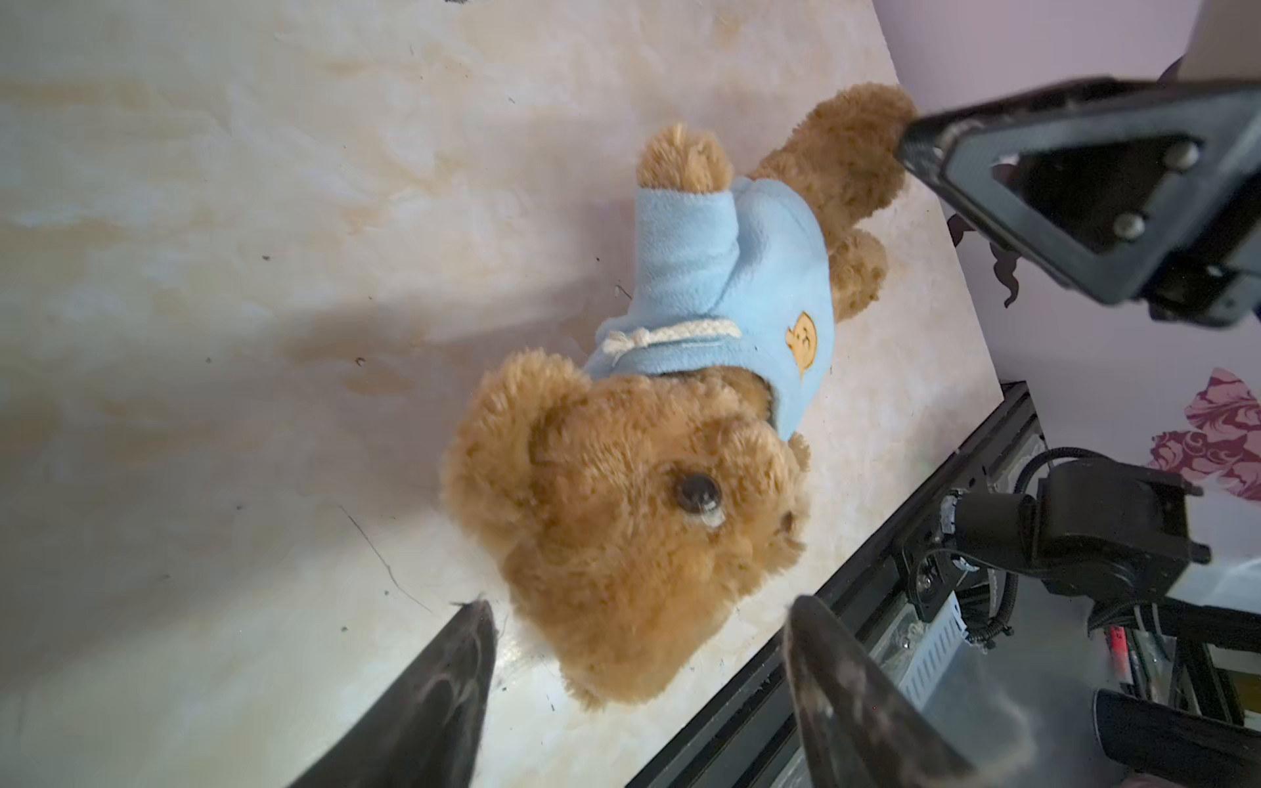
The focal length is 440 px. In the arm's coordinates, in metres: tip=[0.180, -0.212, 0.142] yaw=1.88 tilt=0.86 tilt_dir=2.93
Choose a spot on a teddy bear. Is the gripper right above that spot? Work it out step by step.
Teddy bear: at (615, 511)
Where the gripper would land: (551, 590)
Offset right in the image ≈ 0.016 m
Offset up in the image ≈ 0.022 m
Image right, in the arm's axes = (cos(yaw), sin(yaw)) = (cos(1.88), sin(1.88)) = (-0.304, 0.953)
Image up, in the arm's axes = (-sin(yaw), cos(yaw)) = (-0.953, -0.304)
Move = offset right · image right + offset up · image up = 0.016 · (-0.304, 0.953) + 0.022 · (-0.953, -0.304) = (-0.026, 0.009) m
Target = tip + move = (0.180, -0.212) + (-0.026, 0.009) = (0.154, -0.203) m
Distance to move = √((-0.026)² + 0.009²) = 0.028 m
Lined up (within 0.02 m)? 0.028 ≥ 0.02, so no
